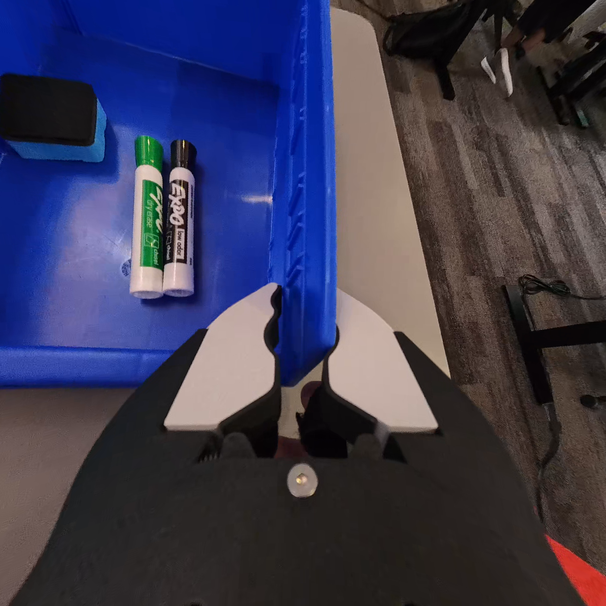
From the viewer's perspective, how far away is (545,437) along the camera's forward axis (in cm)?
110.8

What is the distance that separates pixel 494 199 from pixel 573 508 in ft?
4.907

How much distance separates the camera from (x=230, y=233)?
0.645 feet

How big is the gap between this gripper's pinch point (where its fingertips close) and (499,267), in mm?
1558

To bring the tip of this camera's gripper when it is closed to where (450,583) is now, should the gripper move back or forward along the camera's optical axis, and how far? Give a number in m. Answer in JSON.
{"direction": "back", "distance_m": 0.106}

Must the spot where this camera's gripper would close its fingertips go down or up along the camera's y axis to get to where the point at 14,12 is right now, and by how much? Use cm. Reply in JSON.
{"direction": "up", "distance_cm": 18.8}

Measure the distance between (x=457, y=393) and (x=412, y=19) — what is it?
2.356m

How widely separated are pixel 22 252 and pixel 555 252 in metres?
2.086

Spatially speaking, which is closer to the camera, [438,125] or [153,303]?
[153,303]

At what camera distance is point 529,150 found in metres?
1.673

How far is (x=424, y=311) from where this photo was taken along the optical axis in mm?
222

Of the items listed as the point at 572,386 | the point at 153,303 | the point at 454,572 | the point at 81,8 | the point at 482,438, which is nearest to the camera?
the point at 454,572

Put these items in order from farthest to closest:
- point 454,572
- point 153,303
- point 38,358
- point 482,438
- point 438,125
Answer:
point 438,125, point 153,303, point 38,358, point 482,438, point 454,572

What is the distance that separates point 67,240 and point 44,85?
0.104 meters

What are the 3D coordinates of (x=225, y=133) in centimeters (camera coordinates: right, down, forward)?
(-6.7, -14.7, 22.1)

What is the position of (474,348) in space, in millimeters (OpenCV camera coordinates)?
(773, 204, 1144)

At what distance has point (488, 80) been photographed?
1786mm

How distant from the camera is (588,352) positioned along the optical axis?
51.37 inches

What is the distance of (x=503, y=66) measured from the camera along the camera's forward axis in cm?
169.3

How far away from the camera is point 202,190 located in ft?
0.658

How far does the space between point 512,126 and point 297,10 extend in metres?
2.276

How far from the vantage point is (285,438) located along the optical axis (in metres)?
0.168

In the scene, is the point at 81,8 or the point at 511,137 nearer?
the point at 81,8

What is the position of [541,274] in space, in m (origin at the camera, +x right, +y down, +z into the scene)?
(1.288, -0.156, 1.375)

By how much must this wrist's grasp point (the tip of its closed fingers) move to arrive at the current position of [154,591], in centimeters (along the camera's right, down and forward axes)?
(-2.1, 5.0, -10.7)

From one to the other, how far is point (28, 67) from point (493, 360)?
149.7 cm

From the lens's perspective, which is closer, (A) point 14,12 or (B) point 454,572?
(B) point 454,572
